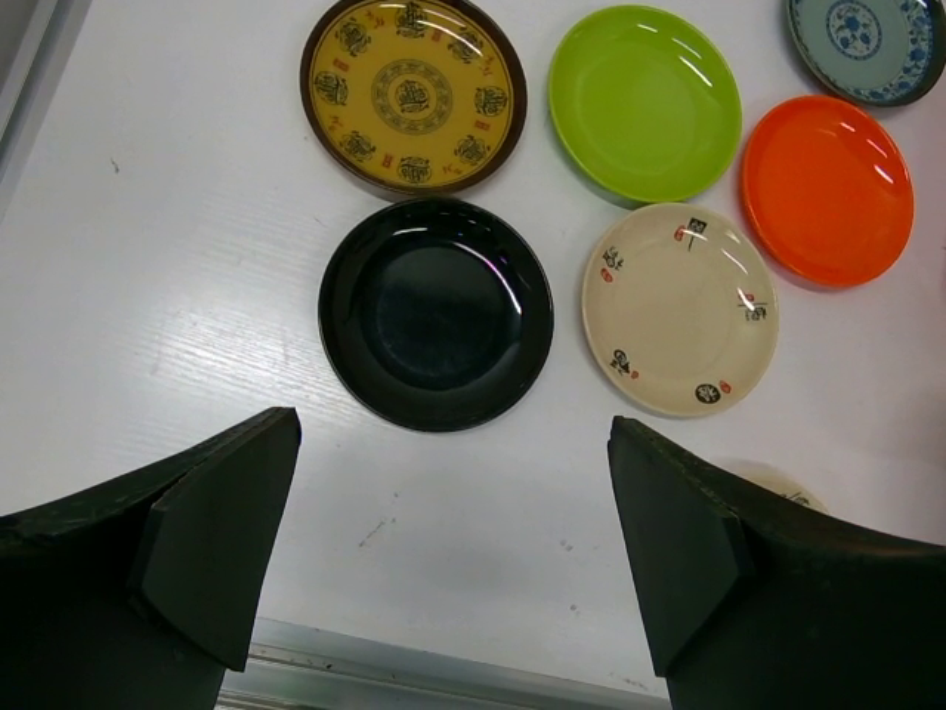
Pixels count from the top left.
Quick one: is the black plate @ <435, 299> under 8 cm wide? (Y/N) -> N
